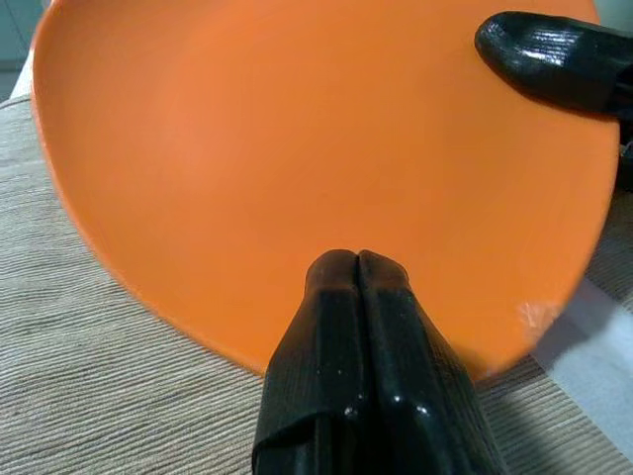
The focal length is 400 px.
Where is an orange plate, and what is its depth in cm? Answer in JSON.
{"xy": [229, 141], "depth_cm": 14.8}
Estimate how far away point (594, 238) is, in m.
0.137
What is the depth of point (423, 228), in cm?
13.4
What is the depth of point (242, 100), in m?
0.157
